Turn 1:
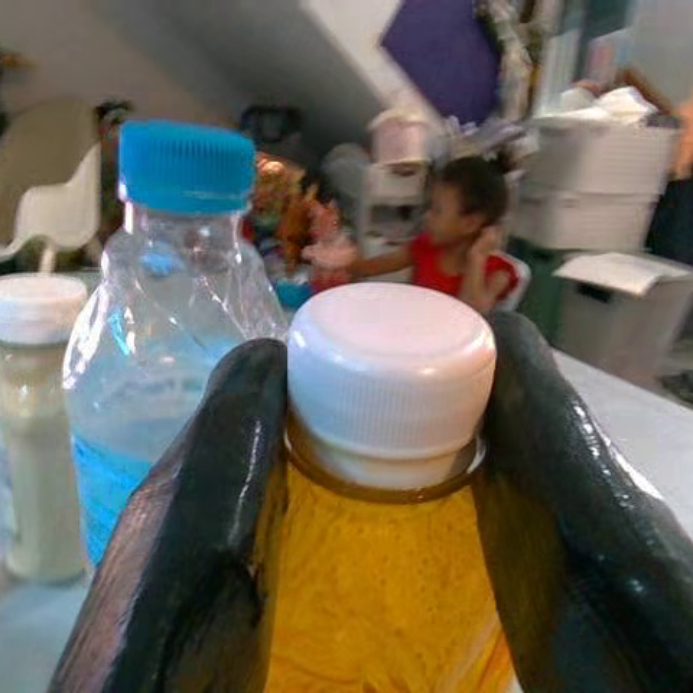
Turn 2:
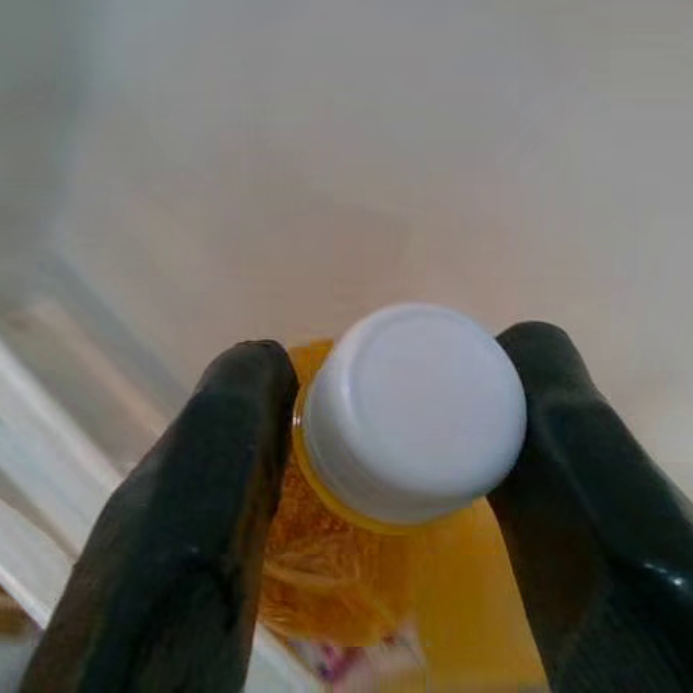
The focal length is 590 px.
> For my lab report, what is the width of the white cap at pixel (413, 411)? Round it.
3 centimeters
